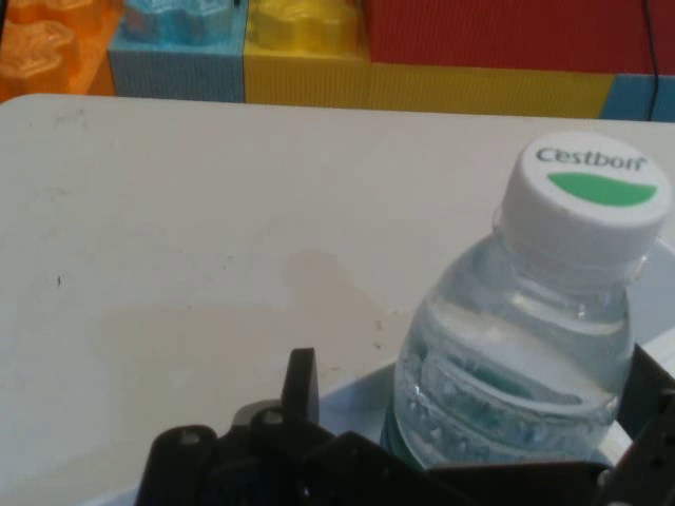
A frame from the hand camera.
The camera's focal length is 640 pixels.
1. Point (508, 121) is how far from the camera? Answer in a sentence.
Its depth is about 50.5 centimeters.
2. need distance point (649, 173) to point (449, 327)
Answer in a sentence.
The distance is about 5.7 centimeters.
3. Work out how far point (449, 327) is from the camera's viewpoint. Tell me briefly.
Maybe 15.9 centimeters.
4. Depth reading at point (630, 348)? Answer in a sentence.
I'd say 15.6 centimeters.
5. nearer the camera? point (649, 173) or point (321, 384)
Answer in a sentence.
Point (649, 173) sits closer.
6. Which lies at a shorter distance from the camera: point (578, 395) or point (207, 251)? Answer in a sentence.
That's point (578, 395).
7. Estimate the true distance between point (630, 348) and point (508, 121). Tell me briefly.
Roughly 37.6 centimeters.
